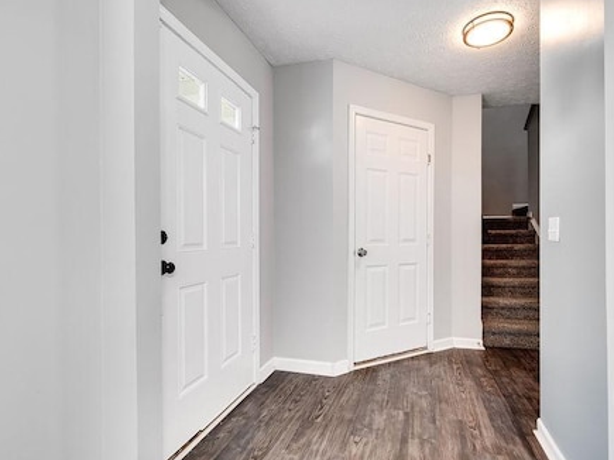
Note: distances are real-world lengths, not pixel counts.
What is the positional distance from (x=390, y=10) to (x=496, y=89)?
162 centimetres

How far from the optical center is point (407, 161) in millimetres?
3016

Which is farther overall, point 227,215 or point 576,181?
point 227,215

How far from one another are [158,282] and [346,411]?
1396mm

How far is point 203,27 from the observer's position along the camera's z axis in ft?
6.38

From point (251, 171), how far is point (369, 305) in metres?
1.42

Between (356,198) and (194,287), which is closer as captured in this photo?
(194,287)

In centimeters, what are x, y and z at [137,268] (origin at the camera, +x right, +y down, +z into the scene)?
(-59, 14, 128)

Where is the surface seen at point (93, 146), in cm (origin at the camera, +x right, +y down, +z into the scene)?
(-74, -30, 128)

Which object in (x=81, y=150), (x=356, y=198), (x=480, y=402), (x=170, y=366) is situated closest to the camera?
(x=81, y=150)

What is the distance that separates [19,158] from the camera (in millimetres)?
1055

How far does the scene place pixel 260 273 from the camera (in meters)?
2.56

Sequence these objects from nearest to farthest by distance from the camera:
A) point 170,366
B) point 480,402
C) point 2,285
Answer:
point 2,285, point 170,366, point 480,402

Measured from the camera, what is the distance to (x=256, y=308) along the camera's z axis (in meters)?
2.49

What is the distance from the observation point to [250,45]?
8.06ft

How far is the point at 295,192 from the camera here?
9.03 ft

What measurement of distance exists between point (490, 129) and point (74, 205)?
700 cm

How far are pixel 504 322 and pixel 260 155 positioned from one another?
281 centimetres

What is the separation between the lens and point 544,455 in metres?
1.56

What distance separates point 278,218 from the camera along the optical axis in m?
2.81

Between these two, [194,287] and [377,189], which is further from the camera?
[377,189]

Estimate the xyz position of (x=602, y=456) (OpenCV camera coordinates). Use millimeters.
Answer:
(1030, 789, 1111)

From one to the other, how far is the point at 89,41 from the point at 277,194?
167 cm
